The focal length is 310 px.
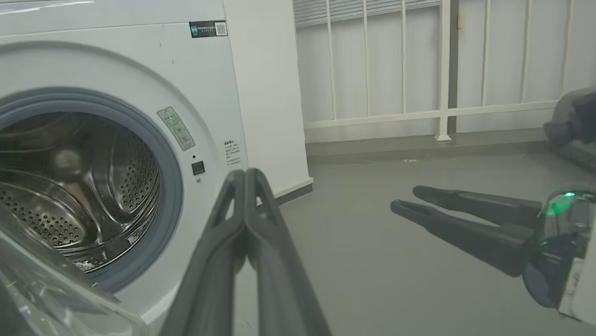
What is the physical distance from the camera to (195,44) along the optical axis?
0.48 m

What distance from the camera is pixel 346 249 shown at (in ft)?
3.58

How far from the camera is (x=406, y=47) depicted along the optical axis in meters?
1.85

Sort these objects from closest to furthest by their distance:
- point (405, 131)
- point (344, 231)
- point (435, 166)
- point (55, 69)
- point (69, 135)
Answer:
1. point (55, 69)
2. point (69, 135)
3. point (344, 231)
4. point (435, 166)
5. point (405, 131)

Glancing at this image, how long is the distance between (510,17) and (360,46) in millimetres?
782

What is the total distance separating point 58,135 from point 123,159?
0.554 feet

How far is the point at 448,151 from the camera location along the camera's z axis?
1871mm

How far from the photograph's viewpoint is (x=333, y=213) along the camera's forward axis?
133.0cm

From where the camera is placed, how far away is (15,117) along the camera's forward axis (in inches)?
14.06

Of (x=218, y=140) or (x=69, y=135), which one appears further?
(x=69, y=135)

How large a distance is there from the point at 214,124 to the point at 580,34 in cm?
208.9

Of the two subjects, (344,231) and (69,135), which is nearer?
(69,135)

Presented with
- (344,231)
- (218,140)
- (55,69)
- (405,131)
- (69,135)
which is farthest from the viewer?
(405,131)

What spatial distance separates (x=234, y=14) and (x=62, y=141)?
0.73 m

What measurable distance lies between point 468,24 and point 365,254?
4.827 ft

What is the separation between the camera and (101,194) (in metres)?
0.78

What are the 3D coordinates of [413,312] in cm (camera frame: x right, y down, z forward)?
(28.6, 36.3, 81.6)

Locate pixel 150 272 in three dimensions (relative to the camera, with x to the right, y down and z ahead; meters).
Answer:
(-0.261, 0.186, 0.520)

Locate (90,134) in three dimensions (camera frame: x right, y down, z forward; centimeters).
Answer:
(-54.1, -8.6, 73.3)

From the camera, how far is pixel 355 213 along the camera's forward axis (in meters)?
1.31

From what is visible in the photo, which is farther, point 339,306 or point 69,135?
point 339,306

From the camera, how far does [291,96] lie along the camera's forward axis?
135.9 cm

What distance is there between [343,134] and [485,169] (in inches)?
33.03
